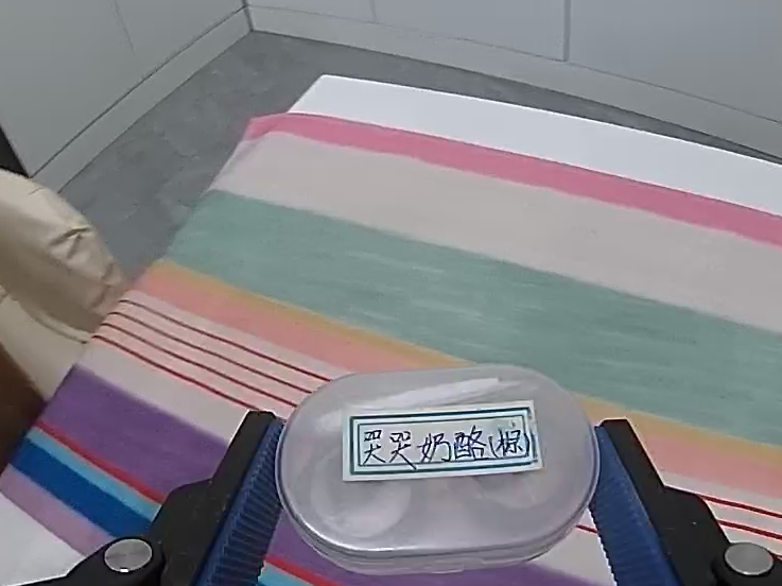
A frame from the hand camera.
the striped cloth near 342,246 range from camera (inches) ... 19
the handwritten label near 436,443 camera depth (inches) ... 4
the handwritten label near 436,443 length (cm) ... 3
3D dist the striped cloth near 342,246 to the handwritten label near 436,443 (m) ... 0.38
